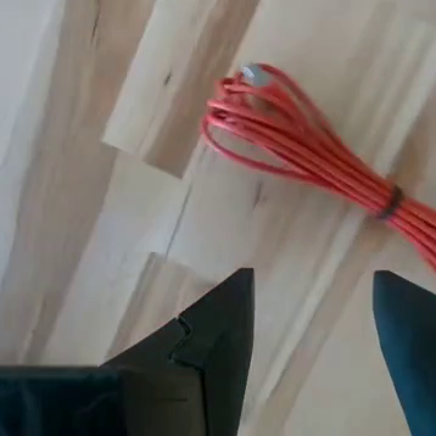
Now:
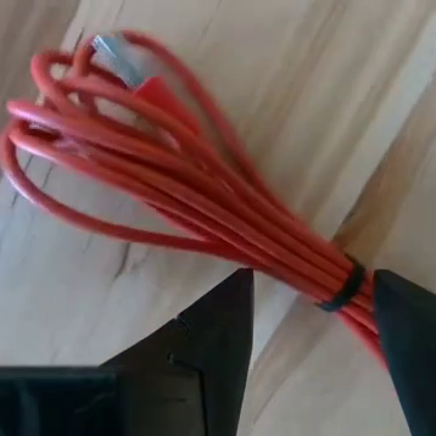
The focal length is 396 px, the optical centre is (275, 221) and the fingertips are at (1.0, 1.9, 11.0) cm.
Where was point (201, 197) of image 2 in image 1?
[304, 144]
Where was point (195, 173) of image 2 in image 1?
[300, 130]
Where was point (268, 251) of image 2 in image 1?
[342, 180]
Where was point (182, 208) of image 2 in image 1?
[293, 151]
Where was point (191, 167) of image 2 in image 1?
[295, 130]
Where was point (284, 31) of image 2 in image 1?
[347, 47]
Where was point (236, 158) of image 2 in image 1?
[321, 123]
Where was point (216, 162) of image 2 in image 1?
[308, 126]
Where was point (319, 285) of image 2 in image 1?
[374, 202]
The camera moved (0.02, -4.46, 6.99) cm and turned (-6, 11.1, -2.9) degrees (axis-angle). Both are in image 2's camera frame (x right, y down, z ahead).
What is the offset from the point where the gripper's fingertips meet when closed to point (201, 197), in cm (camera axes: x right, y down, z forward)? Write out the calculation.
Same point in image 1: (304, 144)
Lens distortion: small
Without the rotation = (304, 144) rotated by (6, -11.1, 2.9) degrees = (232, 99)
Disparity in y = 99 − 197 = -98 px
Pixels from centre = 99 − 221 = -122 px
Depth = (focal length × move down − pixels from centre × move ahead) ÷ disparity = (396 × (-4.46) − (-122) × 6.99) ÷ (-98) = (-1766.16 − (-852.78)) ÷ (-98) = -913.38 ÷ (-98) = 9.3 cm
Right of the camera = (x − centre x) × depth ÷ focal length = (201 − 275) × 9.3 ÷ 396 = -1.7 cm
Down from the camera = (y − centre y) × depth ÷ focal length = (197 − 221) × 9.3 ÷ 396 = -0.6 cm
Offset = (right, down, depth) − fingertips = (-1.7, -0.6, 9.3) − (1.0, 1.9, 11.0) = (-2.7, -2.5, -1.7) cm
Between the fingers? no
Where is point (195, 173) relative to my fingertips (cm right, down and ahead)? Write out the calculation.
Same point in image 1: (300, 130)
Lens distortion: small
Without the rotation = (300, 130) rotated by (6, -11.1, 2.9) degrees = (228, 84)
Disparity in y = 84 − 173 = -89 px
Pixels from centre = 84 − 221 = -137 px
Depth = (focal length × move down − pixels from centre × move ahead) ÷ disparity = (396 × (-4.46) − (-137) × 6.99) ÷ (-89) = (-1766.16 − (-957.63)) ÷ (-89) = -808.53 ÷ (-89) = 9.1 cm
Right of the camera = (x − centre x) × depth ÷ focal length = (195 − 275) × 9.1 ÷ 396 = -1.8 cm
Down from the camera = (y − centre y) × depth ÷ focal length = (173 − 221) × 9.1 ÷ 396 = -1.1 cm
Offset = (right, down, depth) − fingertips = (-1.8, -1.1, 9.1) − (1.0, 1.9, 11.0) = (-2.8, -3.0, -1.9) cm
Between the fingers? no
